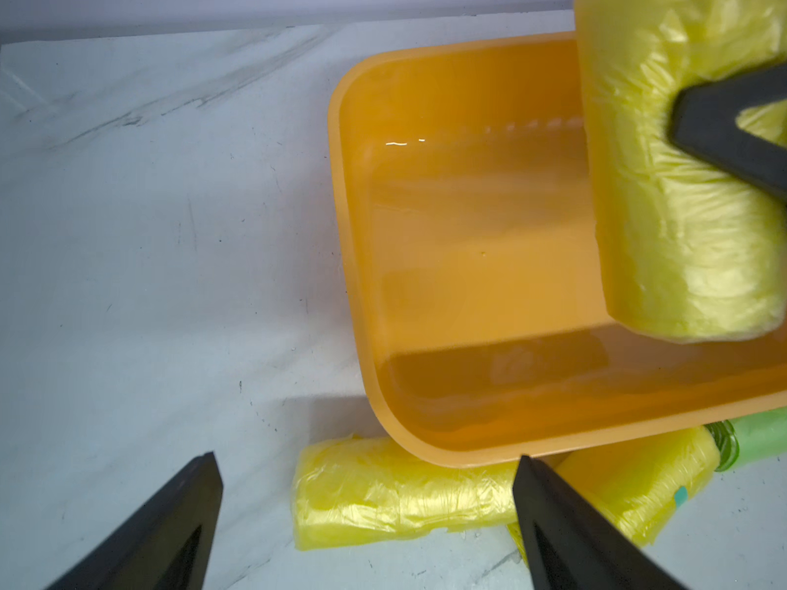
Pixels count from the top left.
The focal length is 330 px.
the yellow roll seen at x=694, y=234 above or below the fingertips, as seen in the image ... Above.
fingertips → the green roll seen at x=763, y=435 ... 25.2 cm.
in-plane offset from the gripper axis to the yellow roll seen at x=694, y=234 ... Right: 11.1 cm, then up: 5.2 cm.
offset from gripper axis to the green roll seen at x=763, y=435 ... Right: 22.8 cm, then down: 7.3 cm.
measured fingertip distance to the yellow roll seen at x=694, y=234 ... 13.3 cm.
